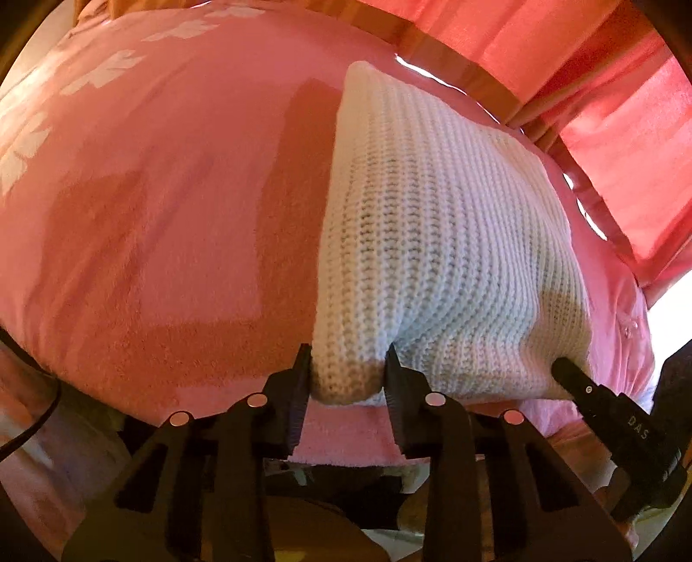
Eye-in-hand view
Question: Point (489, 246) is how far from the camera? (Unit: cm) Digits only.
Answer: 10.7

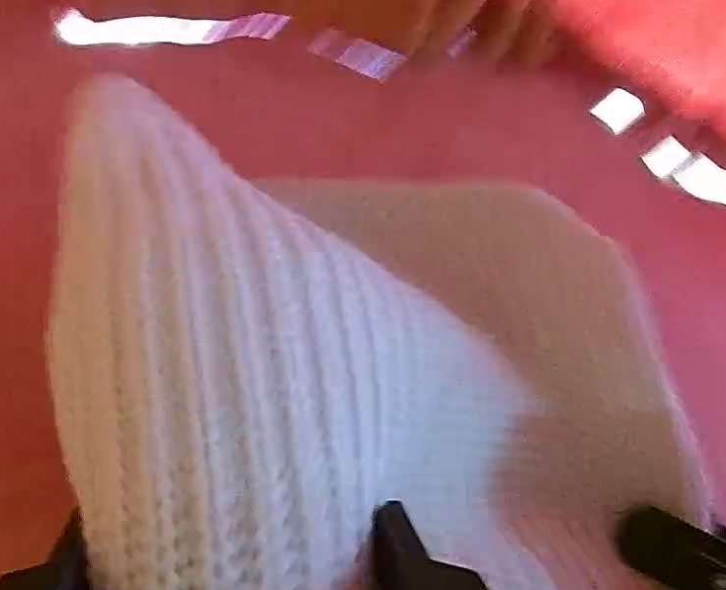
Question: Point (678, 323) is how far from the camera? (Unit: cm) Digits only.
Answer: 39.7

